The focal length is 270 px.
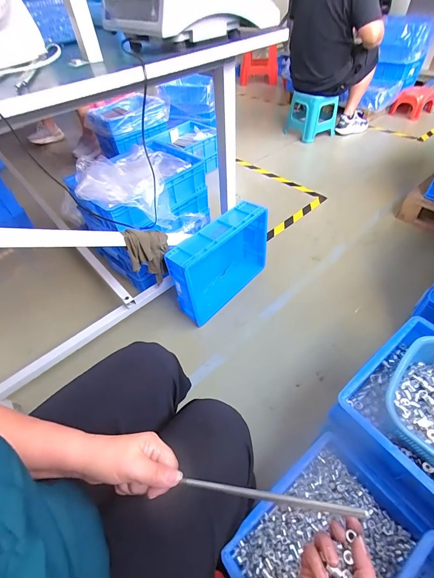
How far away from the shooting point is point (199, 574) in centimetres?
31.3

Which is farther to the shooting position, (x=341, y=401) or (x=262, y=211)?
(x=262, y=211)

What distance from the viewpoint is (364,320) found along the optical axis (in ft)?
3.201

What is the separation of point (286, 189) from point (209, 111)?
82.0 centimetres

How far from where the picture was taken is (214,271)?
1078 millimetres

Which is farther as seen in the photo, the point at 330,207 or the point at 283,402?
the point at 330,207

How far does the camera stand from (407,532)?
50.0cm

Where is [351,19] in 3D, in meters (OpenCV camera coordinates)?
(0.664, -1.332, 1.347)

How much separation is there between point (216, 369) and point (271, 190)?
107.0 cm

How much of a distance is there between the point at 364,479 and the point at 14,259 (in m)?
1.655

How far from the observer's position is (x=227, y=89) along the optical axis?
697mm

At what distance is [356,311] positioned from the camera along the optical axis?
995 mm

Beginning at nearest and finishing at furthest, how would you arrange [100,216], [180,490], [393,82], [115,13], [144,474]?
[144,474] < [180,490] < [115,13] < [100,216] < [393,82]

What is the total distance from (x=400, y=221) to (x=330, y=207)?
33.3cm

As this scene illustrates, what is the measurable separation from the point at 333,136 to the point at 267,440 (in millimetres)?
1936

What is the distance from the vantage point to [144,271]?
1015mm

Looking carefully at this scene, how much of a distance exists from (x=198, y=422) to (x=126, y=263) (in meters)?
0.766

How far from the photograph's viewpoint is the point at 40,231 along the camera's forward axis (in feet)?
2.035

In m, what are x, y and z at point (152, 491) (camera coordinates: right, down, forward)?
(-0.077, 0.245, 0.329)

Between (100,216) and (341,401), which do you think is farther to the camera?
(100,216)

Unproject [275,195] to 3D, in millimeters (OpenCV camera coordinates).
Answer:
(320, -511, 1490)

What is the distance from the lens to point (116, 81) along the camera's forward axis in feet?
1.568

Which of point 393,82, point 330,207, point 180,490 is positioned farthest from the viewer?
point 393,82
